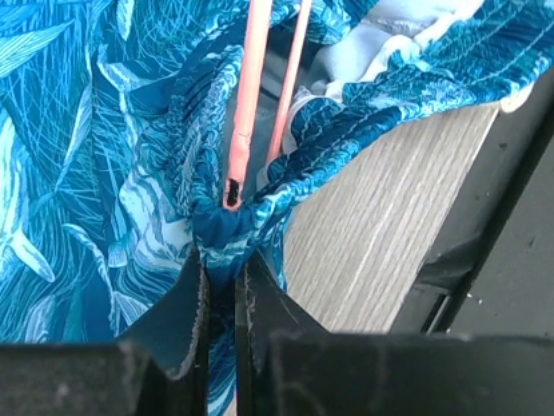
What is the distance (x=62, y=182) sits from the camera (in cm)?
25.4

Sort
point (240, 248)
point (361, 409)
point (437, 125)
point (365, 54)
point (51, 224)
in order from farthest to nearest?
1. point (437, 125)
2. point (51, 224)
3. point (365, 54)
4. point (240, 248)
5. point (361, 409)

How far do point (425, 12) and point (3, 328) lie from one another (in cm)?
26.1

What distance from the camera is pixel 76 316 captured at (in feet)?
0.83

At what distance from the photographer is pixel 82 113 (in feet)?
0.81

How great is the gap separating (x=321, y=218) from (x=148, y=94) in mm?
115

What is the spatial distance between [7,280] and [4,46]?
117 millimetres

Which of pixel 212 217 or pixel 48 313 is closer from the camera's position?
pixel 212 217

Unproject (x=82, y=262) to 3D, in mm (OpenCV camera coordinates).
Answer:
(-96, 27, 253)

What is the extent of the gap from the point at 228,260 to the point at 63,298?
17.2 cm

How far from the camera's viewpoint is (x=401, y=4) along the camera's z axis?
0.807 ft

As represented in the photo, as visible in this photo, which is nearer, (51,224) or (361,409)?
(361,409)

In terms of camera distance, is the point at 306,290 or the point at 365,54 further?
the point at 306,290

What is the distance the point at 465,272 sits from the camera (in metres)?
0.30

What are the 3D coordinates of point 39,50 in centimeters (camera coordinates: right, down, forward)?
(-11.4, -7.5, 24.0)

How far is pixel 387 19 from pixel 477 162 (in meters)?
0.11

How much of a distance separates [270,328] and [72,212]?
19.6 cm

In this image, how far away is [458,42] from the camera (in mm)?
239

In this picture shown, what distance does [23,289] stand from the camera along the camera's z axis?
26.1 centimetres

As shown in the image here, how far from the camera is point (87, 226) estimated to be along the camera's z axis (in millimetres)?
252

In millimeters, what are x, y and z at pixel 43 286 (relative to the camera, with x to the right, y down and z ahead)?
(-119, 40, 260)

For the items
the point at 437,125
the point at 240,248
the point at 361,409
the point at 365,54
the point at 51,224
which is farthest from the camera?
the point at 437,125

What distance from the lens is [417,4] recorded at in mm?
247
